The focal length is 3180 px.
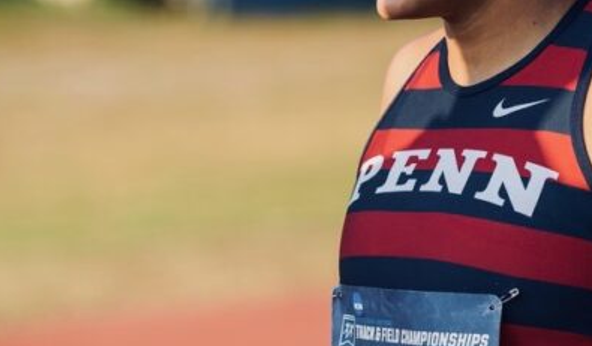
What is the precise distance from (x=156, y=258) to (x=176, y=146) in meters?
6.86

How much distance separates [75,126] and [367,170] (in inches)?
847

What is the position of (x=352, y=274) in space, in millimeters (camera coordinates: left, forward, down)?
(-83, 4641, 149)

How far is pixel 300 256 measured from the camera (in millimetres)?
17857

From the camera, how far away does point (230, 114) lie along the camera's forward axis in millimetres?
27449

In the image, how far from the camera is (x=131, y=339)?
14851 mm

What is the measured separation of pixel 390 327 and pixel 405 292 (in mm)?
70

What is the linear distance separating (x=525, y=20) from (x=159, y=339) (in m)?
10.4

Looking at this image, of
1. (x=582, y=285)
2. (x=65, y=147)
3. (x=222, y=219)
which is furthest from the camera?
(x=65, y=147)

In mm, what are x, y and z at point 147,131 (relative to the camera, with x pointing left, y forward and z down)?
(1200, 25771, -340)

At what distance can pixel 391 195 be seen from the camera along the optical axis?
15.0 ft

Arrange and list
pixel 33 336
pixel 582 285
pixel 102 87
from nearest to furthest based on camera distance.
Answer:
pixel 582 285
pixel 33 336
pixel 102 87

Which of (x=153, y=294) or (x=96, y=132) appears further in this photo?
(x=96, y=132)

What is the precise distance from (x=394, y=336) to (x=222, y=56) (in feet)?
97.3

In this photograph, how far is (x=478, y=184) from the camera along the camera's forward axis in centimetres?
437

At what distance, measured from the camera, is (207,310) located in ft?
51.7

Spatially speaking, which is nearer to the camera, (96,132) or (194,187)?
(194,187)

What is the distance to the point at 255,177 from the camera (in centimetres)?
2215

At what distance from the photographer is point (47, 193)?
21.0 metres

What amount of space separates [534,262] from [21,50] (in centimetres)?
3012

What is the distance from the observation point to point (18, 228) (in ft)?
62.8

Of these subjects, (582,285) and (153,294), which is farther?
(153,294)

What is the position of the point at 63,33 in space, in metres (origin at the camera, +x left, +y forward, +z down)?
(2.66, 36.53, -1.60)
